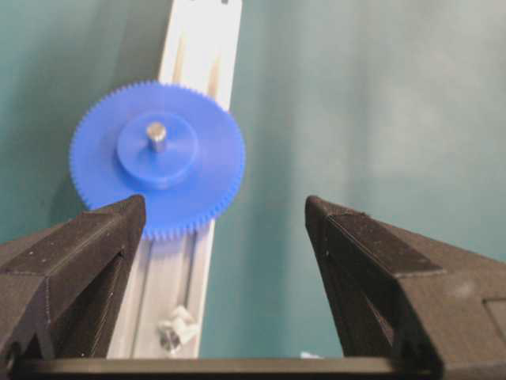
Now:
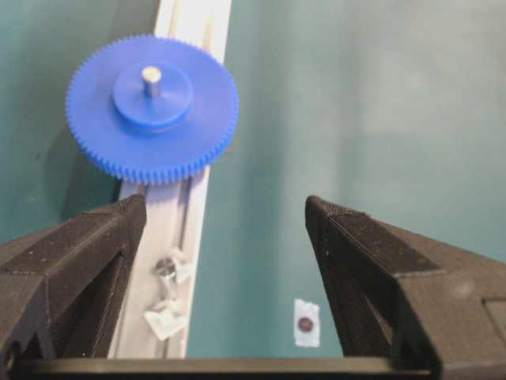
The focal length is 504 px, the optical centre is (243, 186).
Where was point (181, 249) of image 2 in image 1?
[186, 307]
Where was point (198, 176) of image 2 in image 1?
[203, 230]
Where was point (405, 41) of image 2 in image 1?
[415, 76]
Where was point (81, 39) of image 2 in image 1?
[86, 78]
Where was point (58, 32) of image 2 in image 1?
[62, 71]
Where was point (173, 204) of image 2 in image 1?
[178, 260]
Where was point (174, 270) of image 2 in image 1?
[179, 342]
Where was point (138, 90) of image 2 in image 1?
[143, 146]
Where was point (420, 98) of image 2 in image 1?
[431, 138]
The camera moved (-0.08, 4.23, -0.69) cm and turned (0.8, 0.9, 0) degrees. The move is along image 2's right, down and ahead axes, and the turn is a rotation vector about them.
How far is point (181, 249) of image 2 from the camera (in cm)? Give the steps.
Same point in image 1: (186, 307)
Lens distortion: small
Without the rotation = (186, 307) rotated by (-0.8, -0.9, 0) degrees = (178, 315)
Disparity in y = 315 - 249 = 66 px
Pixels from centre = 315 - 186 = 129 px
Depth = (focal length * move down - pixels from centre * move ahead) / disparity = (504 * 4.23 - 129 * (-0.69)) / 66 = (2131.92 - (-89.01)) / 66 = 2220.93 / 66 = 33.7 cm
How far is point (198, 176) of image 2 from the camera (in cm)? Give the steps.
Same point in image 1: (203, 230)
Lens distortion: small
Without the rotation = (203, 230) rotated by (-0.8, -0.9, 0) degrees = (195, 237)
Disparity in y = 237 - 176 = 61 px
Pixels from centre = 237 - 186 = 51 px
Depth = (focal length * move down - pixels from centre * move ahead) / disparity = (504 * 4.23 - 51 * (-0.69)) / 61 = (2131.92 - (-35.19)) / 61 = 2167.11 / 61 = 35.5 cm
